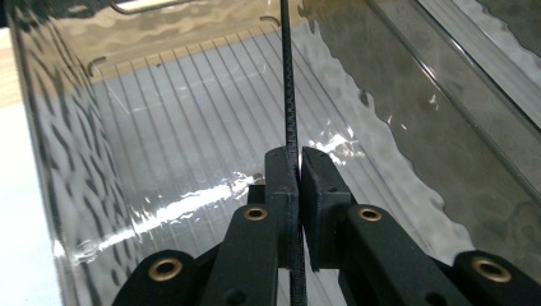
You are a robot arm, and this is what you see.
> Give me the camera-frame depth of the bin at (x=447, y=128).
approximately 12.5 cm
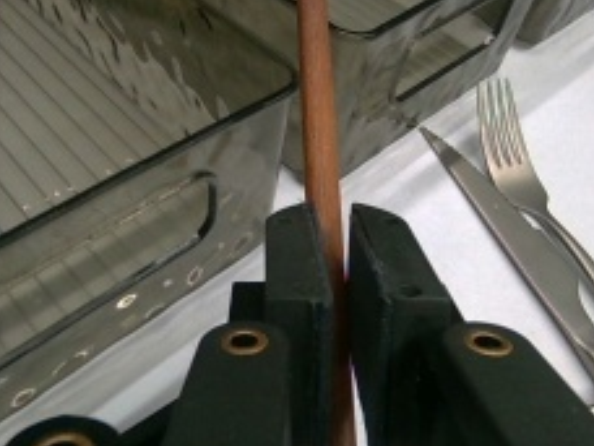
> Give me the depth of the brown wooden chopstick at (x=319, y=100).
approximately 12.2 cm
